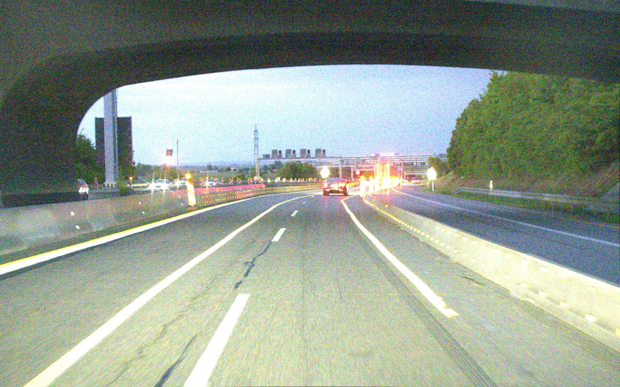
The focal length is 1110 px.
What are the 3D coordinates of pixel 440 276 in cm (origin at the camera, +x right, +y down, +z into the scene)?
(197, 128, 1634)

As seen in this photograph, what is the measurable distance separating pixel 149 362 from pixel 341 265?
9539 millimetres

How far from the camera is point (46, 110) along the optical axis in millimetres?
34563

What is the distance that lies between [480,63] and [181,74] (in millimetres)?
13232

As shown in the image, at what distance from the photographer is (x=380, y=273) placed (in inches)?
665

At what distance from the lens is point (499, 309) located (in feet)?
41.2

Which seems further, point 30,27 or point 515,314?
point 30,27

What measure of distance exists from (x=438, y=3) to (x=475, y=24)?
2382 mm

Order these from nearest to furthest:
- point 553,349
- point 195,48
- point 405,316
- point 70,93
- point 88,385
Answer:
1. point 88,385
2. point 553,349
3. point 405,316
4. point 70,93
5. point 195,48

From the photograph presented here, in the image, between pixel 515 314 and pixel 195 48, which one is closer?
pixel 515 314

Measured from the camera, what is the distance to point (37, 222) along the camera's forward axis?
75.0ft

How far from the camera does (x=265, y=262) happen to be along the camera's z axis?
18.8m

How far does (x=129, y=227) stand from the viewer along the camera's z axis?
3014 centimetres

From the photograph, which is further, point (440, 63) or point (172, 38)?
point (440, 63)

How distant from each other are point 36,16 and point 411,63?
19.5m

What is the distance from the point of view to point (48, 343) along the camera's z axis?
9776 mm

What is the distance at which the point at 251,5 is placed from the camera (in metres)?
34.2

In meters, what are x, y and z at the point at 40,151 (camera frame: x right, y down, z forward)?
(-8.33, -1.18, 34.41)

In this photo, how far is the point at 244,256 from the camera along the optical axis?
20.2 m

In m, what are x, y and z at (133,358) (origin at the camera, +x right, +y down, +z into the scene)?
(-1.43, 1.37, 9.05)

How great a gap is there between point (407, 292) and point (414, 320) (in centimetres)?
271

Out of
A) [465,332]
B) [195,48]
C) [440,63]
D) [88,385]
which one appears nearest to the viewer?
[88,385]

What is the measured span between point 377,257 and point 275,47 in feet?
76.9
